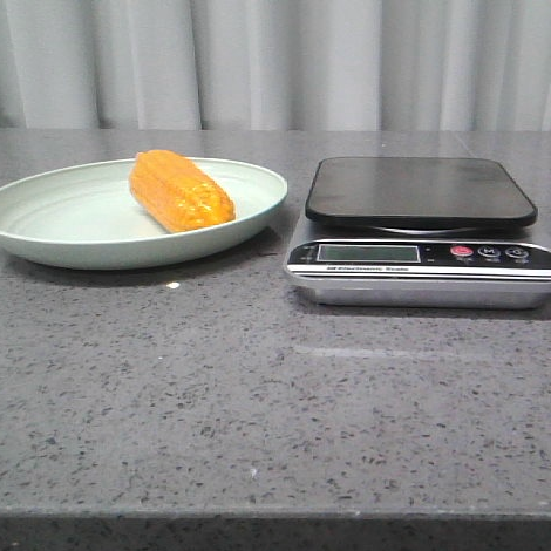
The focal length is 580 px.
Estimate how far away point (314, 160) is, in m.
0.859
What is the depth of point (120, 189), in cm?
46.9
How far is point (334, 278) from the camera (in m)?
0.293
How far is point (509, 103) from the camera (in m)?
0.804
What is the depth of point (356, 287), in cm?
27.8
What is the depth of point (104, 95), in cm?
80.0
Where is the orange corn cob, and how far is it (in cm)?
(178, 194), 35.1 cm
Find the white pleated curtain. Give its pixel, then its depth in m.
(35, 65), 0.731 m
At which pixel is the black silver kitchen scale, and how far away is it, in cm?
(413, 230), 32.4 cm
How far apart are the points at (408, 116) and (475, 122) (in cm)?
9.6
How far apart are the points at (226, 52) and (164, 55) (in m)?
0.085
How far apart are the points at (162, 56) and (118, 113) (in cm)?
12.7
